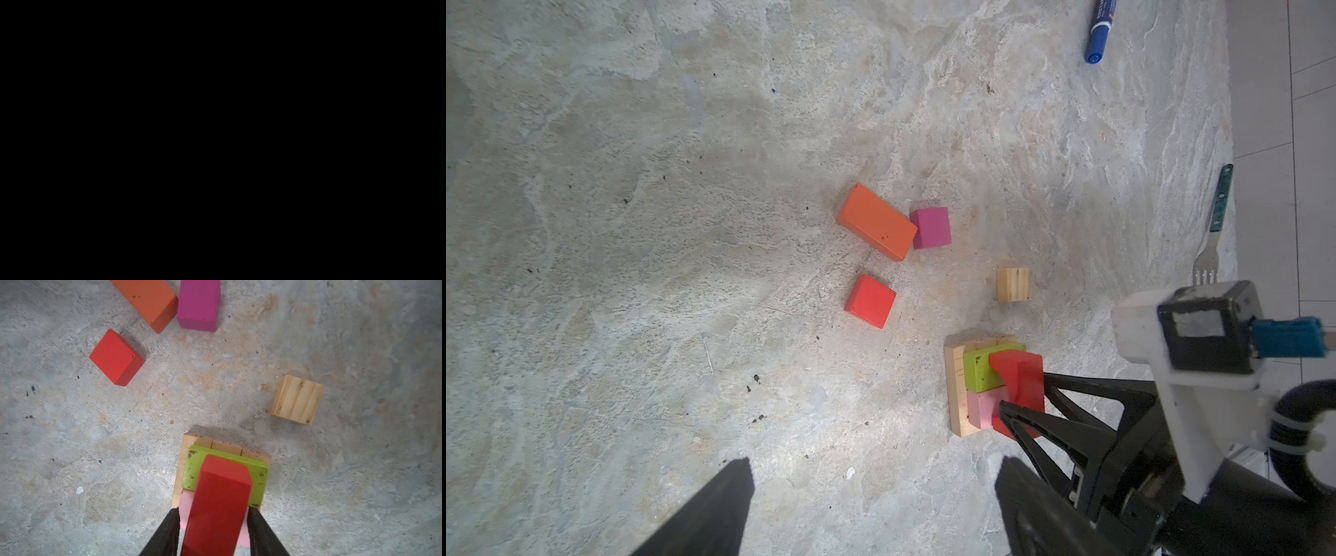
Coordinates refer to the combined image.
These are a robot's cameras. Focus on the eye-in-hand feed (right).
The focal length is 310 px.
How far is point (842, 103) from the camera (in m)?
0.244
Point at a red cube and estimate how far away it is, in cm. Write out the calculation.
Pixel: (868, 300)
Edges: (852, 292), (891, 309)
Size in pixels = sqrt((891 - 852)^2 + (309 - 292)^2) = 43 px
True size: about 3.3 cm
Distance from the camera = focal length * true size / size in pixels = 310 * 3.3 / 43 = 23.8 cm
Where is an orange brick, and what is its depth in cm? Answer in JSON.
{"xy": [876, 223], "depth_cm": 24.0}
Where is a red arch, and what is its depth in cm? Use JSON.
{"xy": [1021, 381], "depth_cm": 23.9}
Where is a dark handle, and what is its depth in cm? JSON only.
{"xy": [1222, 202], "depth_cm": 47.5}
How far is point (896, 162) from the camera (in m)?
0.263
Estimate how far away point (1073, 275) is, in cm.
35.3
